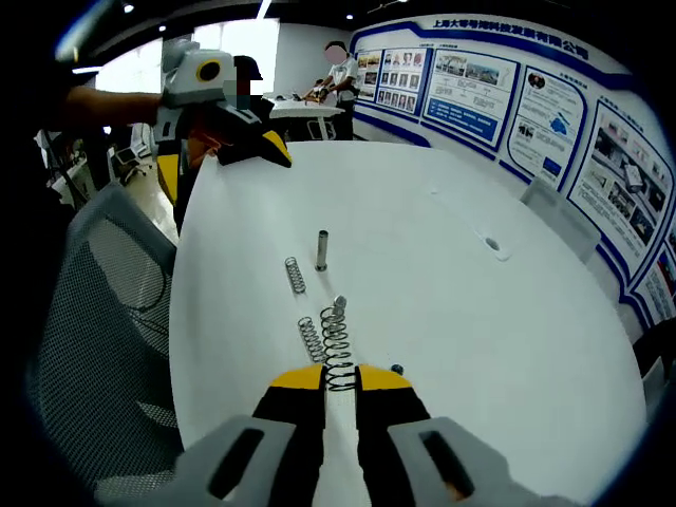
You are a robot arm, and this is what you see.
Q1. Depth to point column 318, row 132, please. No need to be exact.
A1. 87in

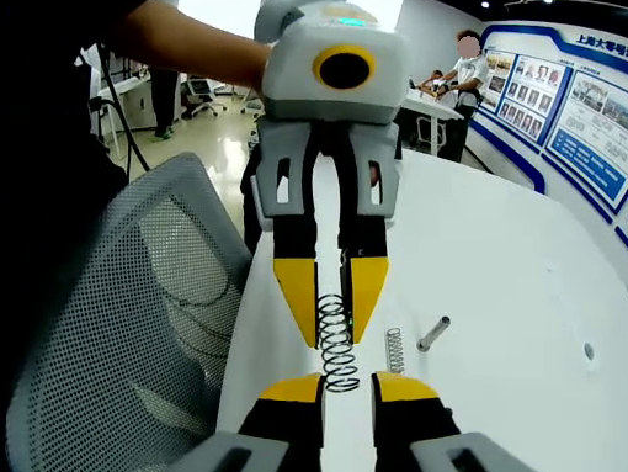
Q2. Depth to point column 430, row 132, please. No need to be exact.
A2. 85in

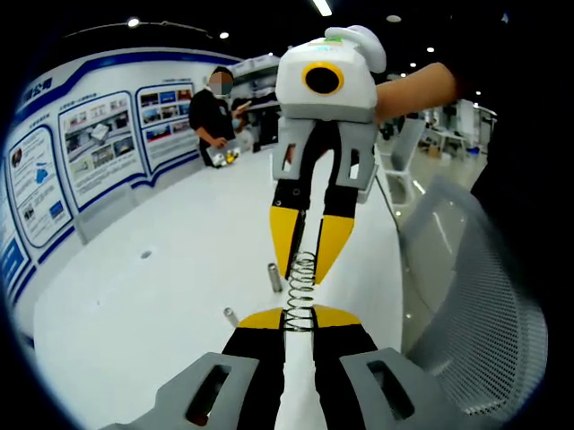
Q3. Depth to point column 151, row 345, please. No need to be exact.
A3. 8in

